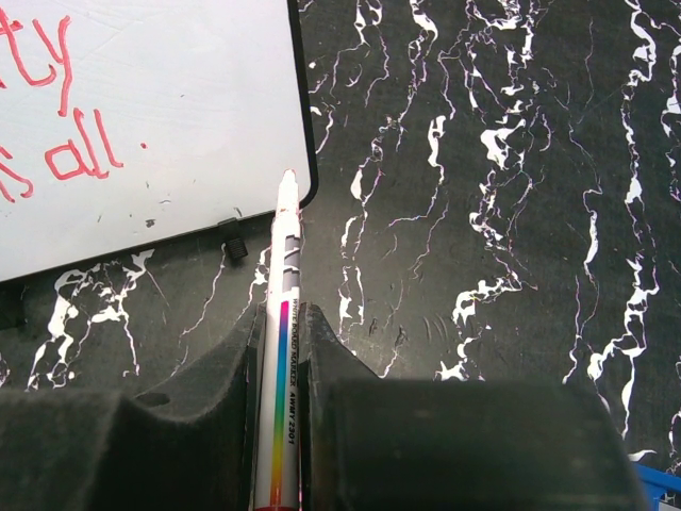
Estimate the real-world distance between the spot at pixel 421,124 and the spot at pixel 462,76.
Approx. 6.8 centimeters
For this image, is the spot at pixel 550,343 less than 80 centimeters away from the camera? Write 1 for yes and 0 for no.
1
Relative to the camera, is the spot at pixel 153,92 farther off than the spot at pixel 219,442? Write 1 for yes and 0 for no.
1
